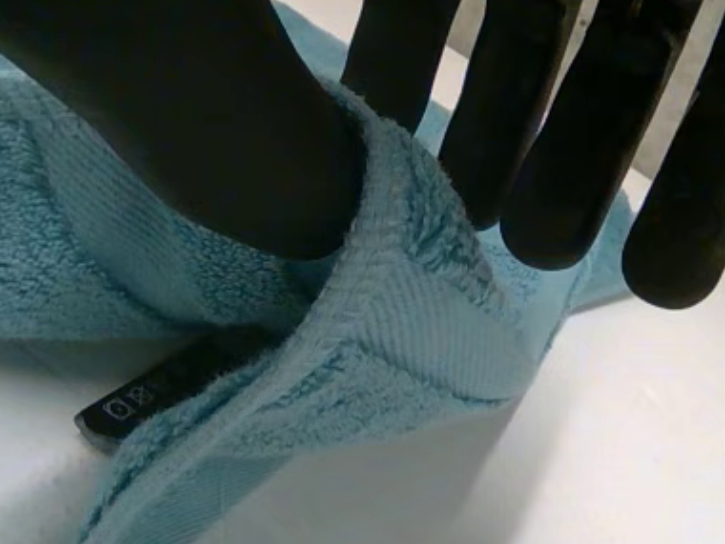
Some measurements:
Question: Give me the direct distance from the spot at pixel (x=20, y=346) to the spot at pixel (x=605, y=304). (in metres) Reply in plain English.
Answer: In the real scene, the spot at pixel (x=20, y=346) and the spot at pixel (x=605, y=304) are separated by 0.284 metres, point to point.

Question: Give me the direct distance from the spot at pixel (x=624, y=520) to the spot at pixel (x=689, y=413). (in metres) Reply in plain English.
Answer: In the real scene, the spot at pixel (x=624, y=520) and the spot at pixel (x=689, y=413) are separated by 0.101 metres, point to point.

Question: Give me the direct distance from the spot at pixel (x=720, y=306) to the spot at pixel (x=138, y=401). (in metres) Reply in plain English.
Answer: In the real scene, the spot at pixel (x=720, y=306) and the spot at pixel (x=138, y=401) are separated by 0.388 metres, point to point.

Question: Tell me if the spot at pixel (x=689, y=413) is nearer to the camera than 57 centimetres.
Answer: Yes.

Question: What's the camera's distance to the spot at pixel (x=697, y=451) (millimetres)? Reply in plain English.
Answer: The estimated depth of the spot at pixel (x=697, y=451) from the camera is 308 millimetres.

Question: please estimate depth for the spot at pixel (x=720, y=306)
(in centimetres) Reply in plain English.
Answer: Measured from the camera, the spot at pixel (x=720, y=306) is 46.2 centimetres away.

